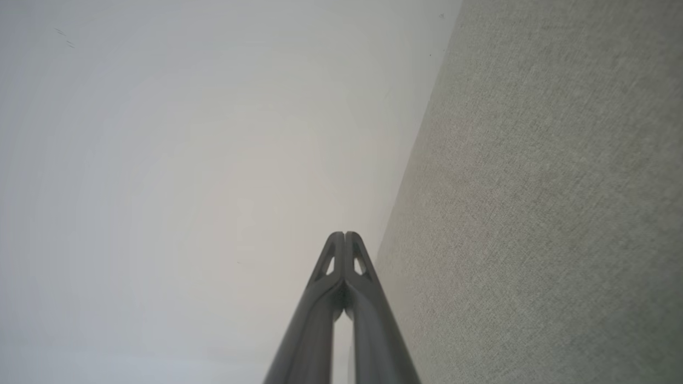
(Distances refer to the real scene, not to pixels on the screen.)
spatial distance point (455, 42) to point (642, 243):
272 mm
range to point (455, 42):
301 mm
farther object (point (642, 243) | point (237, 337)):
Point (237, 337)
